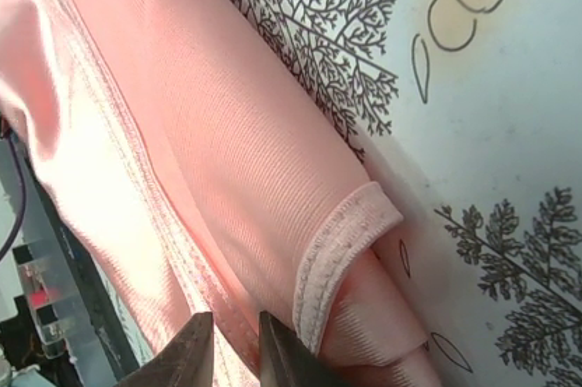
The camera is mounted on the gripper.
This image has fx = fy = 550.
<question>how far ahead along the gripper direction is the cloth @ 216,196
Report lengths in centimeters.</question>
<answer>1.2 cm.</answer>
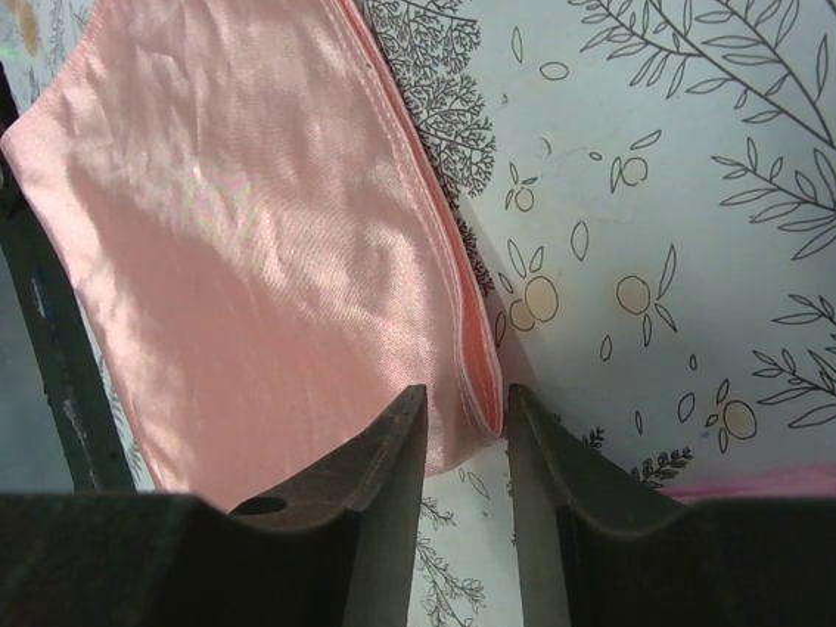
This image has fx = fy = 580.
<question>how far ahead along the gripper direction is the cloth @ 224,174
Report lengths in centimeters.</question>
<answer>10.2 cm.</answer>
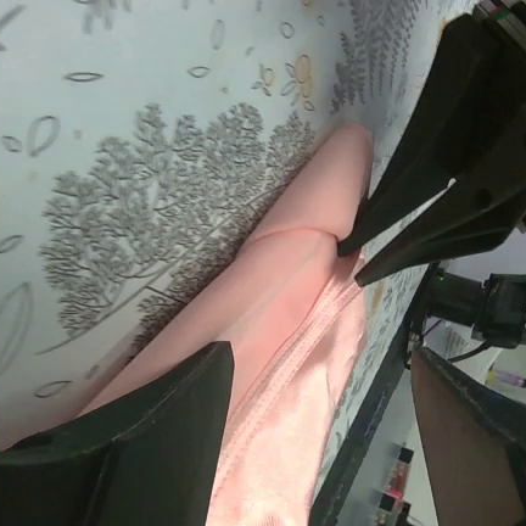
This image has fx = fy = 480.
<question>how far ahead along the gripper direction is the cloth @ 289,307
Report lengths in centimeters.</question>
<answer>4.1 cm.</answer>
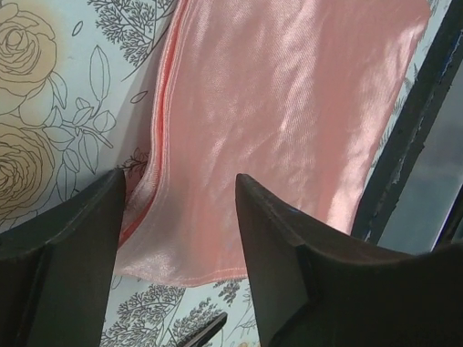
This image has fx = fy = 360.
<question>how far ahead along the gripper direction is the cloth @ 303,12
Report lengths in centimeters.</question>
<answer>9.7 cm.</answer>
